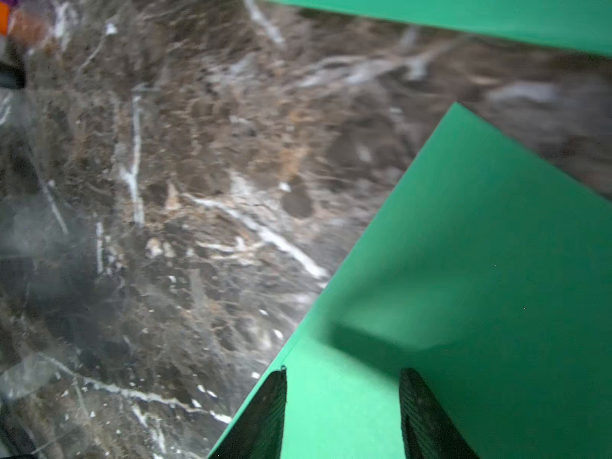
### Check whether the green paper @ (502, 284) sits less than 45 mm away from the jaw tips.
nope

